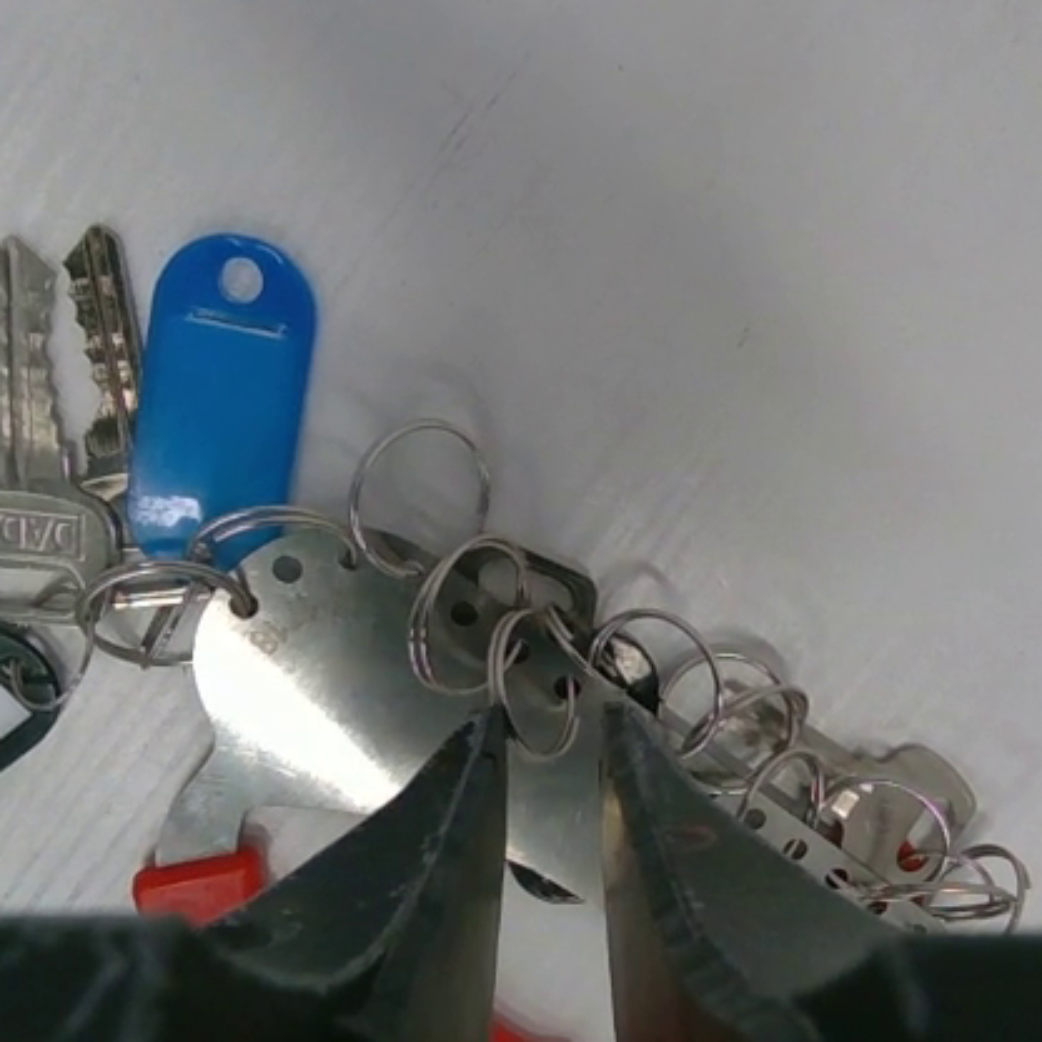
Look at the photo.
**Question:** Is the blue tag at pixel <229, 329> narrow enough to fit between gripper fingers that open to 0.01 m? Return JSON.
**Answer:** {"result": false}

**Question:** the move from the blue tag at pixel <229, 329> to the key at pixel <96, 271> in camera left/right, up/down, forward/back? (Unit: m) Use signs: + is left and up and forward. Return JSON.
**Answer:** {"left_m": 0.018, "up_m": 0.008, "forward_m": -0.001}

